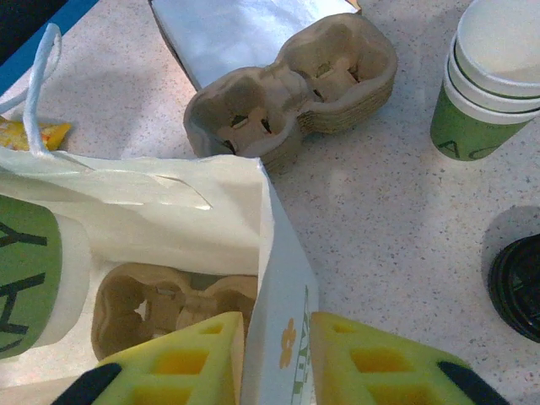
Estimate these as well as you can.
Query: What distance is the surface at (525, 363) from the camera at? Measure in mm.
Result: It's 277mm away.
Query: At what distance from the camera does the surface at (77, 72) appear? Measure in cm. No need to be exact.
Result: 51cm from the camera.
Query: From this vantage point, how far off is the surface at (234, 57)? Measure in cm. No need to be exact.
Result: Close to 40cm.
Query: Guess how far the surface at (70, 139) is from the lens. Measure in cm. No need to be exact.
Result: Roughly 47cm.
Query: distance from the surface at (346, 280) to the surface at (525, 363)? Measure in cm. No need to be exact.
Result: Best guess: 16cm.
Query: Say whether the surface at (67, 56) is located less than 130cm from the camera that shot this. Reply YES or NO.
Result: YES.
